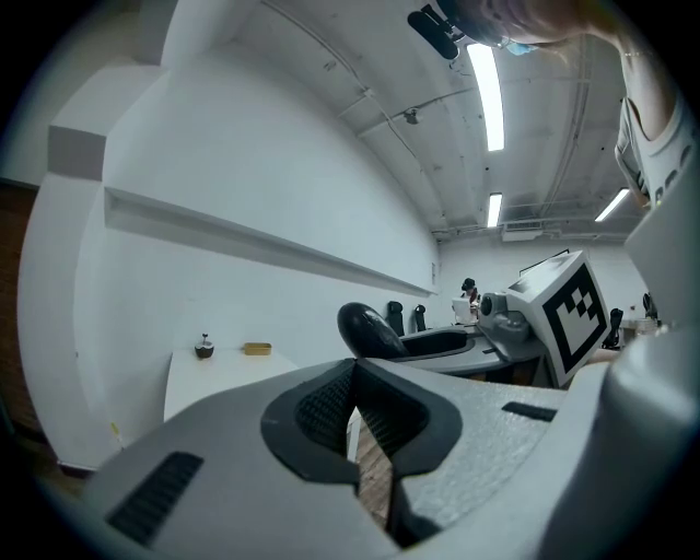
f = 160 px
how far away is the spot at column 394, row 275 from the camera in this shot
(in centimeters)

221.8 cm

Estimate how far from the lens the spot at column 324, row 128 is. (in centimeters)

129.9 cm

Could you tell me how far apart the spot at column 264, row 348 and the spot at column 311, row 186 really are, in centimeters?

121.7 cm

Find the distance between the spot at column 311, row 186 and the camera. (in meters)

1.195 m

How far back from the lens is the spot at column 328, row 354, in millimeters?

1466 mm

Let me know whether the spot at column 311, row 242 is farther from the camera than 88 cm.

yes

